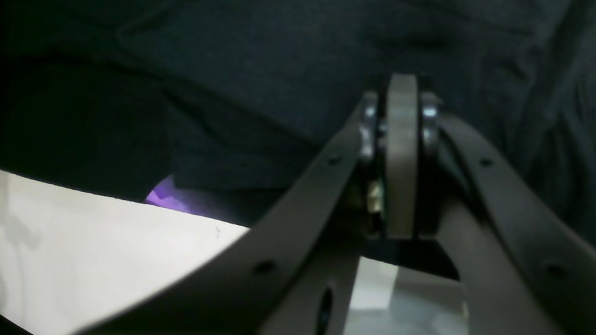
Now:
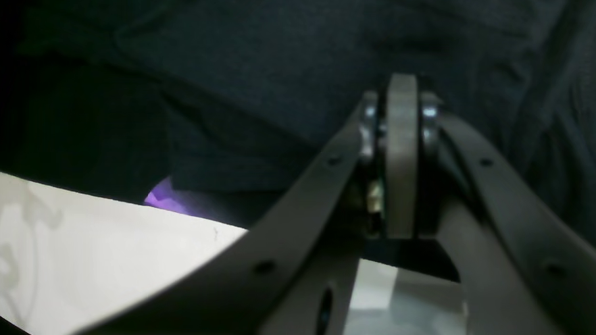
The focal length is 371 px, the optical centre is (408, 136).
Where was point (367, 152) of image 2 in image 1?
on the gripper
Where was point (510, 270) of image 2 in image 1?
on the gripper
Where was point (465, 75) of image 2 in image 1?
[470, 75]
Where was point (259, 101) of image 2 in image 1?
[263, 100]
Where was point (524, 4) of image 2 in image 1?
[530, 3]
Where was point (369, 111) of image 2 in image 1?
on the gripper
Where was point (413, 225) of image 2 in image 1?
on the gripper
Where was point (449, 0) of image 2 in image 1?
out of view
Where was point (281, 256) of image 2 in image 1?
on the gripper
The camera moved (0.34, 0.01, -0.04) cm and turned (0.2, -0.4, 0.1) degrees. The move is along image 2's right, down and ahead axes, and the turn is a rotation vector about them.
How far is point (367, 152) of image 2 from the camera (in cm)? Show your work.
Match in image 1: it moves with the camera, so can't triangulate
Estimated depth ≈ 9.3 cm
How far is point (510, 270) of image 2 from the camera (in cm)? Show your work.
Match in image 1: it moves with the camera, so can't triangulate
Estimated depth ≈ 6.0 cm
